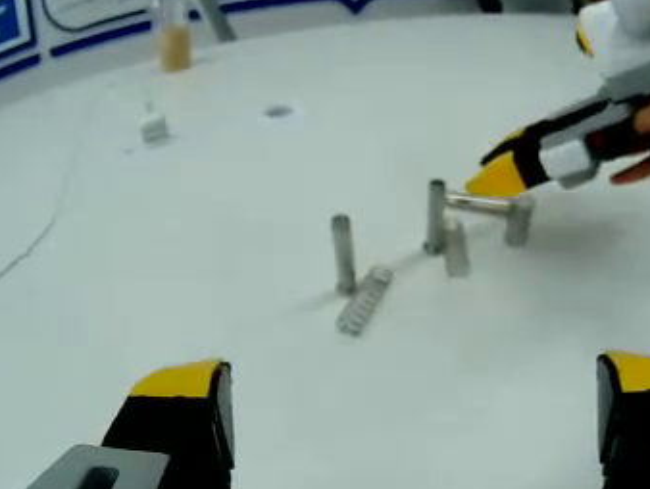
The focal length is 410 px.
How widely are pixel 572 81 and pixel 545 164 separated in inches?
19.52

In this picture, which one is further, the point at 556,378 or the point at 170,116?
the point at 170,116

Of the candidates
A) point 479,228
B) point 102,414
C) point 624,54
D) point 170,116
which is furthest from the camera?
point 170,116

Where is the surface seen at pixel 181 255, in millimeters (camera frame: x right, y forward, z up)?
(-118, 321, -12)

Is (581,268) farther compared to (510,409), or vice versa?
(581,268)

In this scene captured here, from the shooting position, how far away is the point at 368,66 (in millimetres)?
682

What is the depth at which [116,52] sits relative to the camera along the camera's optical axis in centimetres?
180.4

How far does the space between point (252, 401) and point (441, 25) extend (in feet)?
3.522

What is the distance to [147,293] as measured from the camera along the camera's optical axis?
289 mm

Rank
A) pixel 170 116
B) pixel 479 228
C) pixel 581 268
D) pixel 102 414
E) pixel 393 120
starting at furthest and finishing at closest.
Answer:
pixel 170 116
pixel 393 120
pixel 479 228
pixel 581 268
pixel 102 414

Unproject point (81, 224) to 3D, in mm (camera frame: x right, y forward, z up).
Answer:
(-252, 367, 8)

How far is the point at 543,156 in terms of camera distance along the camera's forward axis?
0.746 feet

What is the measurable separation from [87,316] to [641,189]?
50.9cm

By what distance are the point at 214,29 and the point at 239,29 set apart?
1133 mm

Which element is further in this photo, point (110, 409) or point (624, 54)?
point (110, 409)

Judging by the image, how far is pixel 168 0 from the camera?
0.692 meters

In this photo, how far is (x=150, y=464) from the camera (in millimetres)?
71

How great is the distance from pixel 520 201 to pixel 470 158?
12.0cm

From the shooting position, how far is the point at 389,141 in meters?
0.439

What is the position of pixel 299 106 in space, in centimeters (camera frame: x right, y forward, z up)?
(-4.0, 54.3, 18.8)

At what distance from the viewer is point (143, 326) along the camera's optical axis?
0.265 m

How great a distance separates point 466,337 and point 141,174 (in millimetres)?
382

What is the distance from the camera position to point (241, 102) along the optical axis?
579 mm
